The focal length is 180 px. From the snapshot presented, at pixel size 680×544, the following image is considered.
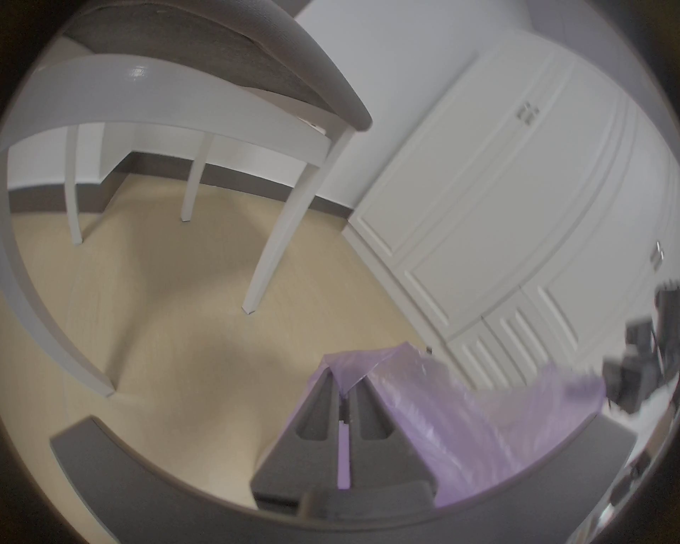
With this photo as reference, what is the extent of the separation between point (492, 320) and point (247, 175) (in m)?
1.179

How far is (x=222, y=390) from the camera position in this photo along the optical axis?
0.843ft

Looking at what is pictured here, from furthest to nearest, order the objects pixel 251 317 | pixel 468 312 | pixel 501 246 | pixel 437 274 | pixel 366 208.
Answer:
pixel 366 208, pixel 437 274, pixel 468 312, pixel 501 246, pixel 251 317

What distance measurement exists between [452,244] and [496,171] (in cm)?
34.9

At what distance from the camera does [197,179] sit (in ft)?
1.290

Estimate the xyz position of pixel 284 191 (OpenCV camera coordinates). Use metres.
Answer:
(-0.289, -0.429, 0.897)

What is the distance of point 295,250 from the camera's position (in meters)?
0.690

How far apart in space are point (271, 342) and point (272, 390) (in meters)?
0.106

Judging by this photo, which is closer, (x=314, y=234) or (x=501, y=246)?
(x=501, y=246)

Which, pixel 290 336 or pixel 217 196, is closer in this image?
pixel 290 336

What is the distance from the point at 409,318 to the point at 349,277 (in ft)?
1.095

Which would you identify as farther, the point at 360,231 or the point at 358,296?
the point at 360,231

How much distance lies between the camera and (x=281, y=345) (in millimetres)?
393

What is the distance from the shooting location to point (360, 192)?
1183 millimetres

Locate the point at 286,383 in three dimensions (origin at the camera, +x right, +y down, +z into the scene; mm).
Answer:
(-109, 227, 337)

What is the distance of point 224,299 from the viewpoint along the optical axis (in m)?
0.383

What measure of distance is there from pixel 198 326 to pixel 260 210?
0.591m

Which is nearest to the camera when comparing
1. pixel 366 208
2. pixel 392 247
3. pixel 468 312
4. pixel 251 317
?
pixel 251 317

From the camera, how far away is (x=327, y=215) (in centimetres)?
117.6

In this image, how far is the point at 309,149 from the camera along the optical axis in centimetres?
18.2

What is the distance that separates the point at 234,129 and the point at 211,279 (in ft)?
1.303

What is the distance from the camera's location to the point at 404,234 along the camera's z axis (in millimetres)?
797

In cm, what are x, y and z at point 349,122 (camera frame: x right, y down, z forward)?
(1.1, -16.1, 16.1)
